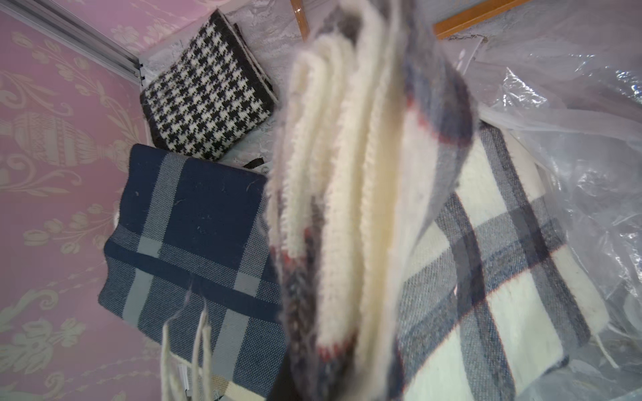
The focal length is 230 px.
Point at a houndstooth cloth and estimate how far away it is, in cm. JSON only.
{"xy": [210, 98], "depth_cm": 36.4}
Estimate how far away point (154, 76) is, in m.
0.459
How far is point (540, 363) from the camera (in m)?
0.180
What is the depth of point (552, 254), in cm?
20.1
